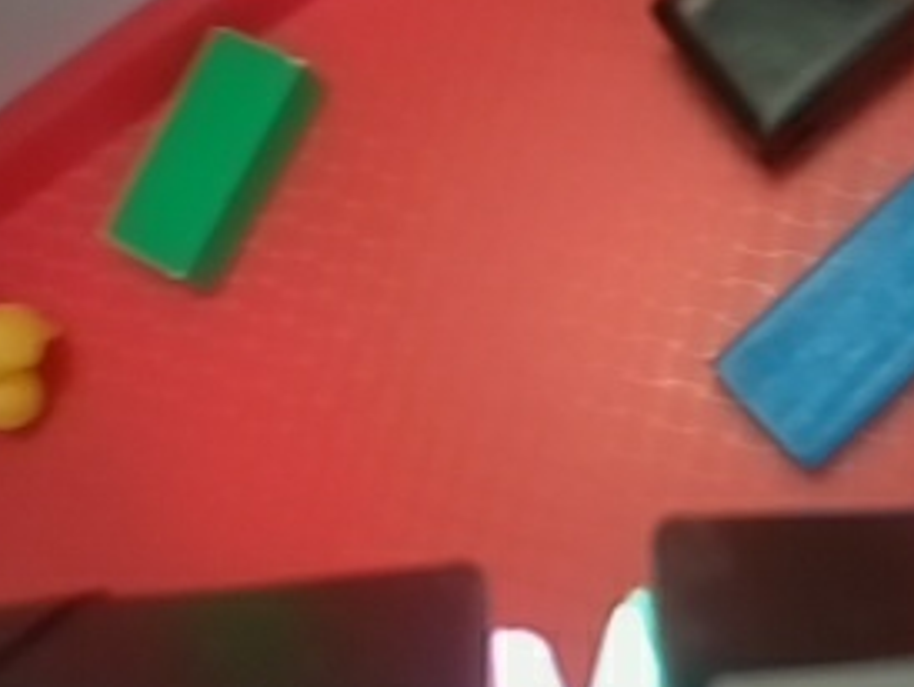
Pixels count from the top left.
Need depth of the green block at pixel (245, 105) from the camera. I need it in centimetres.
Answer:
Approx. 26.3 centimetres.
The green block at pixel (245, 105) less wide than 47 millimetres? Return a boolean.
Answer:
True
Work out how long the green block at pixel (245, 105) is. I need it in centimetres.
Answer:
Approx. 5.9 centimetres.
